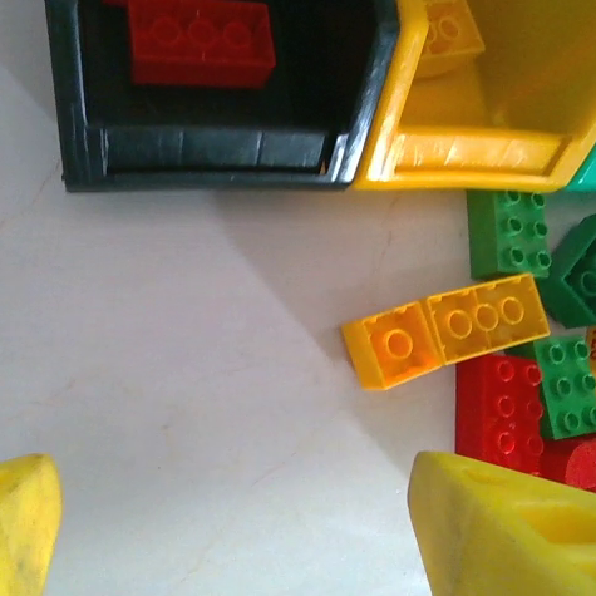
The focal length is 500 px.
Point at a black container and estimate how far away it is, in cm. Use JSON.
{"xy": [296, 132], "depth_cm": 19.6}
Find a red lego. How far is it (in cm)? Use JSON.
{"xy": [500, 409], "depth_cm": 22.0}
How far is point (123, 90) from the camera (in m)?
0.225
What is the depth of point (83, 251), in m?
0.210
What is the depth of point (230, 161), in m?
0.196
